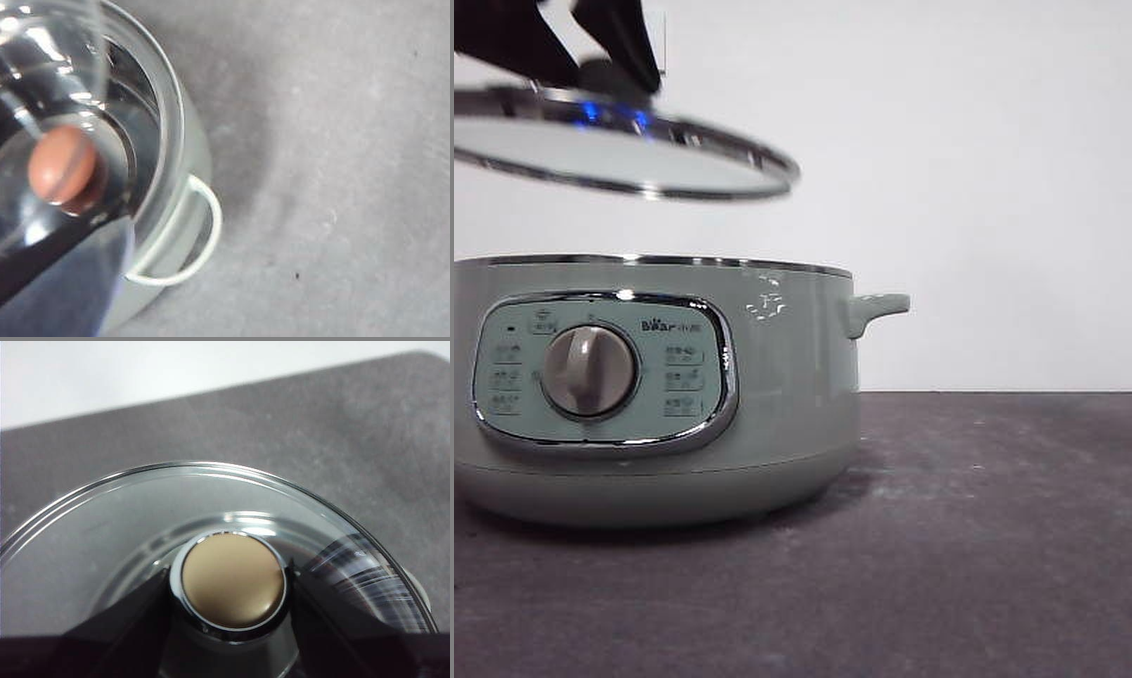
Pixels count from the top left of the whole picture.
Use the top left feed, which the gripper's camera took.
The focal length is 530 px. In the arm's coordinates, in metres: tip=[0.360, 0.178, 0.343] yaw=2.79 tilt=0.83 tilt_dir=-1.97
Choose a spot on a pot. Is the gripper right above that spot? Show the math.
Pot: pixel (189, 171)
Where the gripper would land: (270, 323)
Error right in the image ≈ -0.057 m
Error up in the image ≈ 0.081 m
Image right, in the arm's axes = (cos(yaw), sin(yaw)) = (cos(2.79), sin(2.79)) = (-0.939, 0.344)
Image up, in the arm's axes = (-sin(yaw), cos(yaw)) = (-0.344, -0.939)
Move = error right × image right + error up × image up = -0.057 × (-0.939, 0.344) + 0.081 × (-0.344, -0.939) = (0.026, -0.096) m
Target = tip + move = (0.360, 0.178) + (0.026, -0.096) = (0.386, 0.082) m
Distance to move = √(0.026² + (-0.096)²) = 0.099 m
Lined up (within 0.02 m)? 0.099 ≥ 0.02, so no
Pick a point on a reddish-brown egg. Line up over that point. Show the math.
Reddish-brown egg: pixel (65, 165)
Where the gripper would land: (270, 323)
Error right in the image ≈ -0.151 m
Error up in the image ≈ 0.098 m
Image right, in the arm's axes = (cos(yaw), sin(yaw)) = (cos(2.79), sin(2.79)) = (-0.939, 0.344)
Image up, in the arm's axes = (-sin(yaw), cos(yaw)) = (-0.344, -0.939)
Move = error right × image right + error up × image up = -0.151 × (-0.939, 0.344) + 0.098 × (-0.344, -0.939) = (0.108, -0.144) m
Target = tip + move = (0.360, 0.178) + (0.108, -0.144) = (0.468, 0.034) m
Distance to move = √(0.108² + (-0.144)²) = 0.180 m
Lined up already (within 0.02 m)? 0.180 ≥ 0.02, so no
